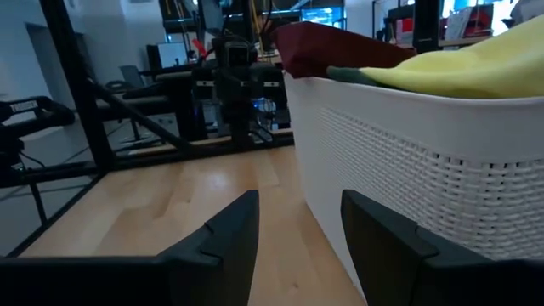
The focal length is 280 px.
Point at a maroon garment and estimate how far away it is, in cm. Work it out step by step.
Position in the image: (316, 46)
Edge pixels: (278, 50), (399, 46)
Span in the image = √((399 - 278)² + (50 - 46)²) = 121 px
True span ≈ 11.3 cm
Distance = focal length · true span / span in the image = 280 · 11.3 / 121 = 26.1 cm
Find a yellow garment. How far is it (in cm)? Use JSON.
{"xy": [494, 69], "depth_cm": 11.2}
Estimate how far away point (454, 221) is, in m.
0.128
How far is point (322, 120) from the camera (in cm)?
27.3
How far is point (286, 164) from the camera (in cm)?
64.7
